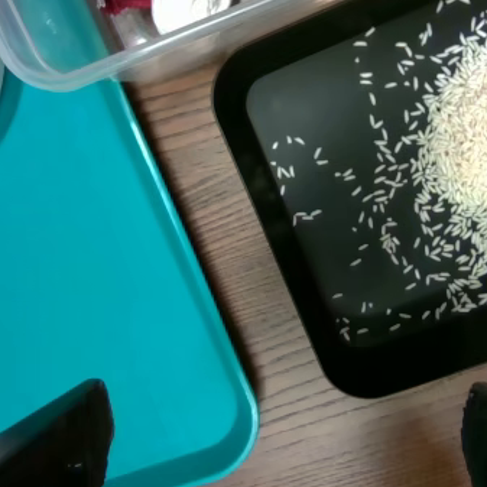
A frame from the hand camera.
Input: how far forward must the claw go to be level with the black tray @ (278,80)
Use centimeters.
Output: Around 18.8 cm forward.
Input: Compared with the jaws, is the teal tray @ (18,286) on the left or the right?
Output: The teal tray @ (18,286)? left.
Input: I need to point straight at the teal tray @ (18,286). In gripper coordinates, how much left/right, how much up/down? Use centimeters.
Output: You'd move 16.3 cm left and 7.5 cm down.
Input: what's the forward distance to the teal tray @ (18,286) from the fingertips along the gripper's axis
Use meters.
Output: About 0.171 m.
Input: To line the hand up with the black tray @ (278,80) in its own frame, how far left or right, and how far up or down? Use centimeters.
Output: It's 0.5 cm left and 4.3 cm up.
